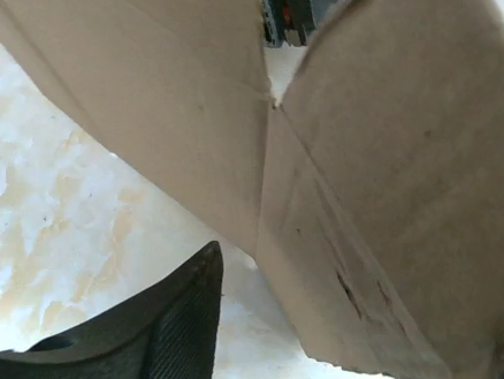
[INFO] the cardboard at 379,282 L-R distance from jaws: Right 0.013 m.
